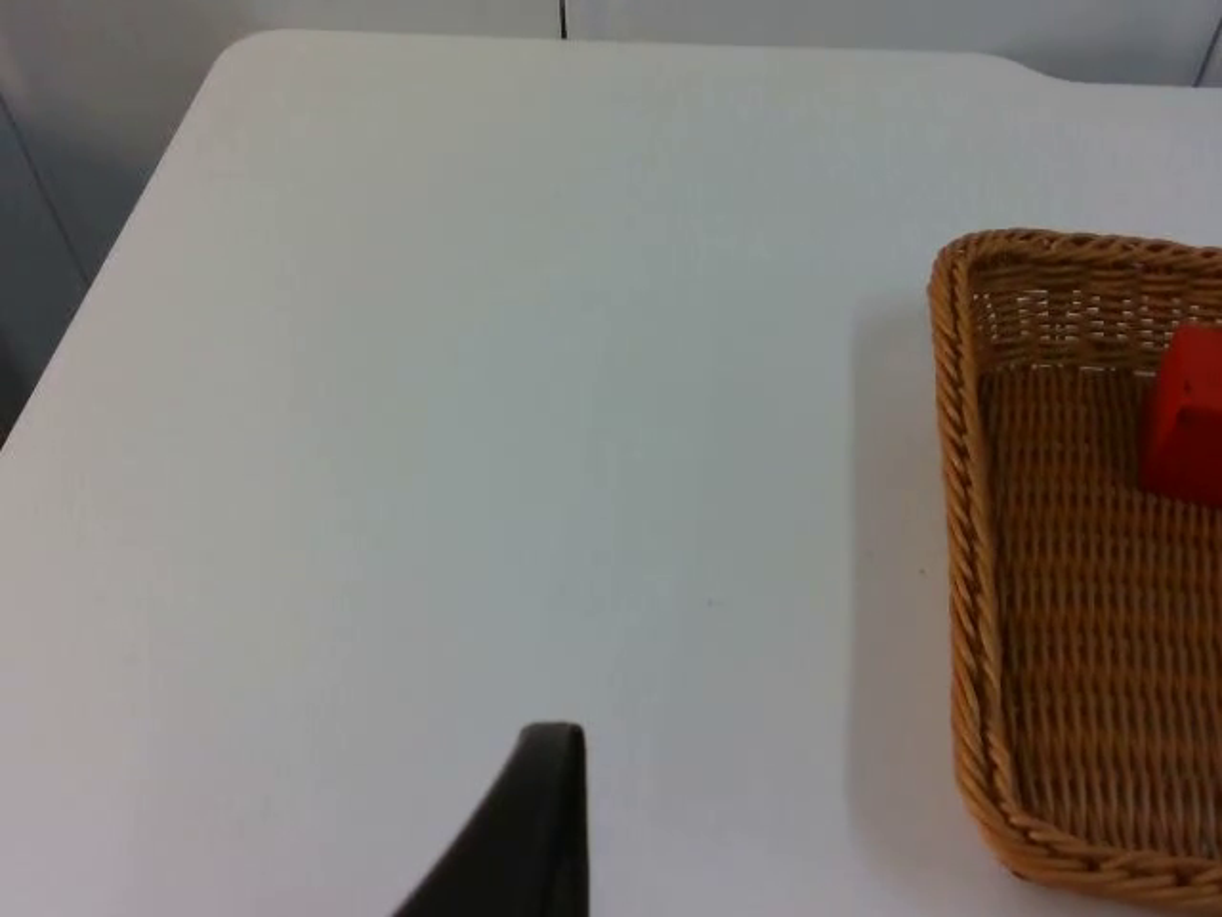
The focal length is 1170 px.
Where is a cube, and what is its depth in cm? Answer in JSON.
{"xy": [1188, 417], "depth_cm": 45.1}
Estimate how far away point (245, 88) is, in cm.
71.3
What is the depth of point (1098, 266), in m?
0.514
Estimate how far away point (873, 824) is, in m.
0.410
